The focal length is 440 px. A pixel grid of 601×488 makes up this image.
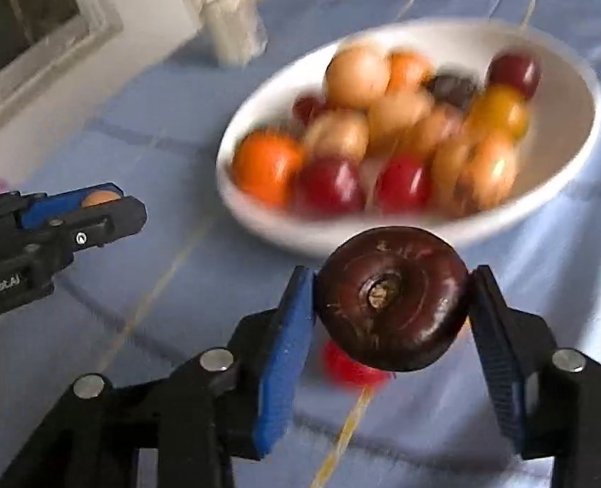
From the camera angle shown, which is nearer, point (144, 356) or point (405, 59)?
point (144, 356)

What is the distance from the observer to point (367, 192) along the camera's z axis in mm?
250

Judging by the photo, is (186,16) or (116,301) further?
(186,16)

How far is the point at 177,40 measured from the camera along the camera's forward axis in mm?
1430

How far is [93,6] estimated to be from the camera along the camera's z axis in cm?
121.0

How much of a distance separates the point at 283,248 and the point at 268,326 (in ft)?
0.54

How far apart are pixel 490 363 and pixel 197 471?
0.219ft

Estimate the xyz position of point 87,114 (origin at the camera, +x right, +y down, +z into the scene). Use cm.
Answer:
(-69.6, -37.3, 124.0)

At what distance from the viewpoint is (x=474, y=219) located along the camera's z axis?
7.00 inches

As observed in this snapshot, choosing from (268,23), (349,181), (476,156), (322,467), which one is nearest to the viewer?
(322,467)

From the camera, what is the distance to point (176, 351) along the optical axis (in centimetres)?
23.8

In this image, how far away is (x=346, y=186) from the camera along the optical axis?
8.83 inches

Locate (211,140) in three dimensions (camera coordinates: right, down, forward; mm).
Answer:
(-82, -90, 382)

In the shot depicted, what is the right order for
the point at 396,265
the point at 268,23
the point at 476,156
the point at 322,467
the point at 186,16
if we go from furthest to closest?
the point at 186,16 → the point at 268,23 → the point at 476,156 → the point at 322,467 → the point at 396,265

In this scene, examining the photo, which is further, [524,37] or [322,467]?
[524,37]

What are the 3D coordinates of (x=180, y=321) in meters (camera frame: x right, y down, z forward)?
(-0.072, 0.047, 0.252)

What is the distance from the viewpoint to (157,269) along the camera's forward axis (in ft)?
0.95

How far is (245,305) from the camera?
243 mm

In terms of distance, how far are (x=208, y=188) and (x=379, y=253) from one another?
0.24 meters

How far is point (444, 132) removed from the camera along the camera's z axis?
216 mm

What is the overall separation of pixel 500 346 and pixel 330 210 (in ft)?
0.50

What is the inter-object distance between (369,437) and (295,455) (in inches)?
1.34

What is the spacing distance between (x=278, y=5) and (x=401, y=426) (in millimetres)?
638
